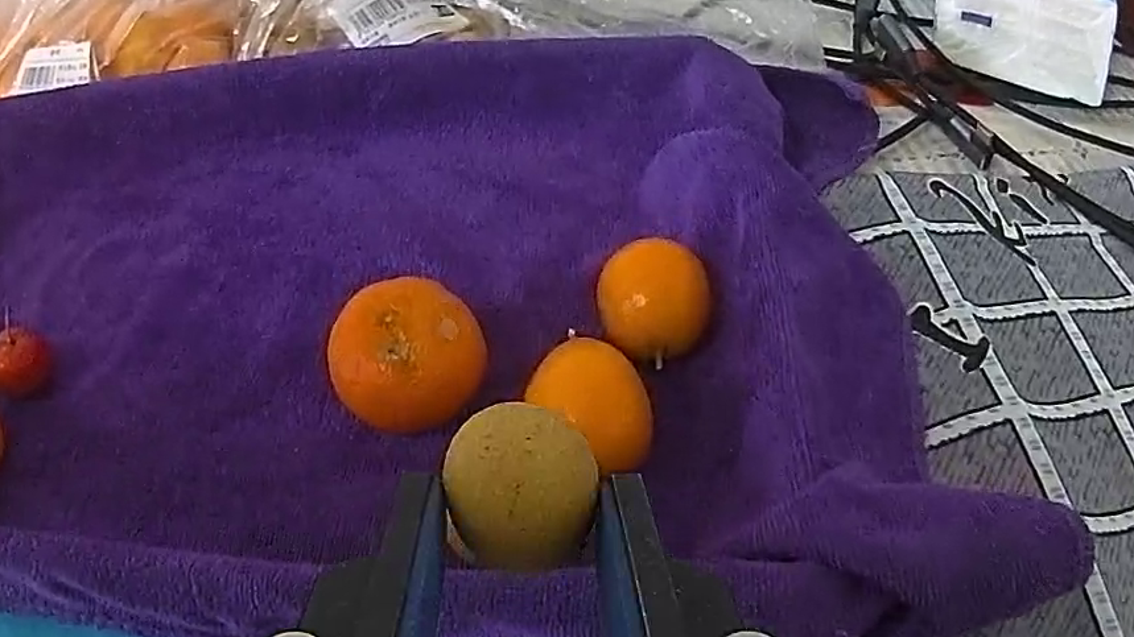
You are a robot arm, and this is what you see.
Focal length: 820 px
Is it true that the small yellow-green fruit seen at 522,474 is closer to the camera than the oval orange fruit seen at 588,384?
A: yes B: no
A: yes
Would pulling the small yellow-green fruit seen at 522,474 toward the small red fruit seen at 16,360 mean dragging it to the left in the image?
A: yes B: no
A: yes
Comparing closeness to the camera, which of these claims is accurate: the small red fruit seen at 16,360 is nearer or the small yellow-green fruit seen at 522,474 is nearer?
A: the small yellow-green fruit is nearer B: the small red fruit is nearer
A: the small yellow-green fruit is nearer
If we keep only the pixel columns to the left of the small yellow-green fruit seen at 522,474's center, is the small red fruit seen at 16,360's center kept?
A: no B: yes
B: yes
